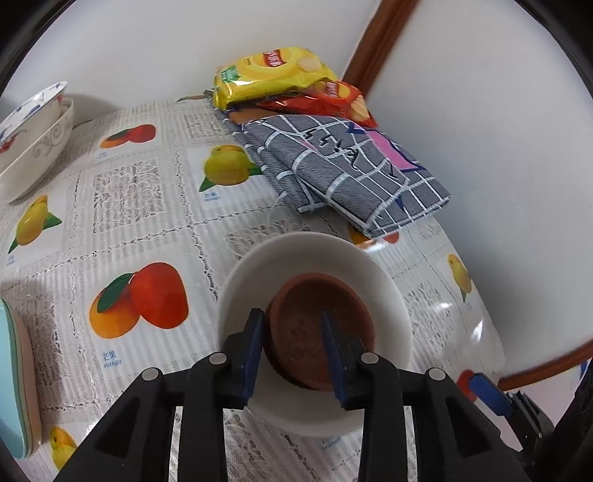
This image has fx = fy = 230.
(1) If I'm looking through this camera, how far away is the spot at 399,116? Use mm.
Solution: roughly 412 mm
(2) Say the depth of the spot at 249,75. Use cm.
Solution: roughly 24.4 cm
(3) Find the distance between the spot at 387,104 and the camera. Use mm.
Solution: roughly 422 mm
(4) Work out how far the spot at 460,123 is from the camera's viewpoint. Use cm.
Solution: roughly 29.8 cm
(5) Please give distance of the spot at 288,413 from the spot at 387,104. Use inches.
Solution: roughly 23.6 in
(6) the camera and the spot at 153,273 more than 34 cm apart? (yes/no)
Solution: no
